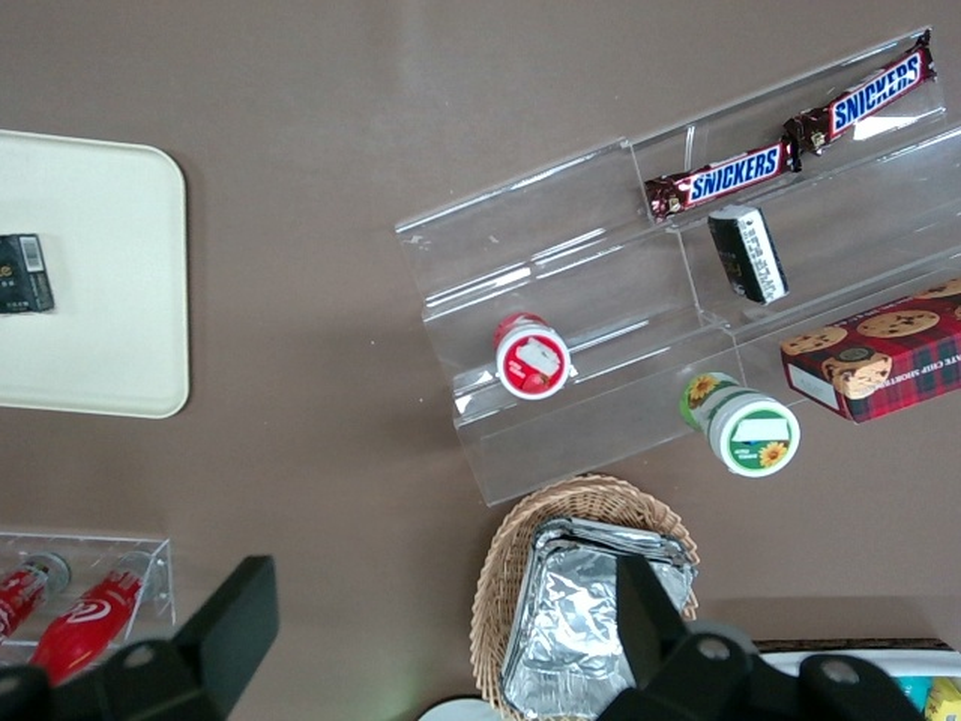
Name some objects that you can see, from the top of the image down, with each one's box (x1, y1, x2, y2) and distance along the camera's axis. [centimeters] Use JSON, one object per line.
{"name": "clear plastic organizer tray", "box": [396, 33, 961, 503], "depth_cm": 57.5}
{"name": "snickers chocolate bar", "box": [644, 137, 799, 221], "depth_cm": 49.9}
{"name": "small black box", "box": [709, 206, 788, 305], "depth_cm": 43.5}
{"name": "white jar with red lid", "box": [494, 312, 571, 400], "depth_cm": 40.8}
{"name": "white jar with green lid", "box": [680, 373, 800, 478], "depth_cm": 37.0}
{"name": "woven wicker basket", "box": [470, 475, 698, 721], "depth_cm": 60.5}
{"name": "foil-wrapped silver package", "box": [502, 518, 695, 719], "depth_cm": 56.4}

